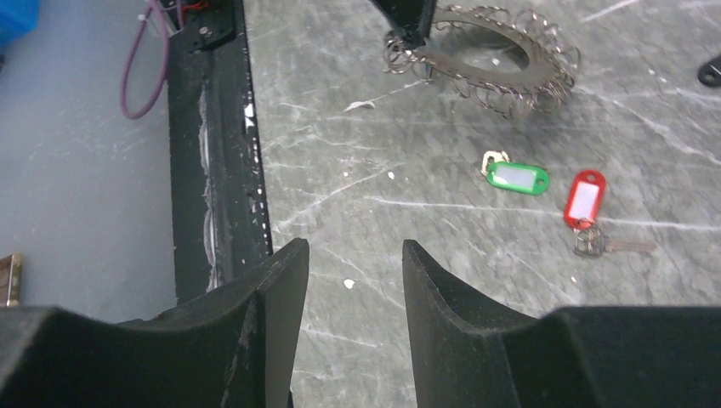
Which side of the red-tagged key located at 589,182 would you tap to send it toward the middle of the picture, left or right? Answer in JSON.
Answer: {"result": "right"}
In a horizontally flipped print of this photo, which half, left or right, should you tell a friend to check for the red-tagged key located at 589,182? Answer in JSON.
Answer: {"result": "left"}
If the centre marker had to be moved to sit on the small key located at 594,242, should the marker go right or left? Answer in JSON.
Answer: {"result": "right"}
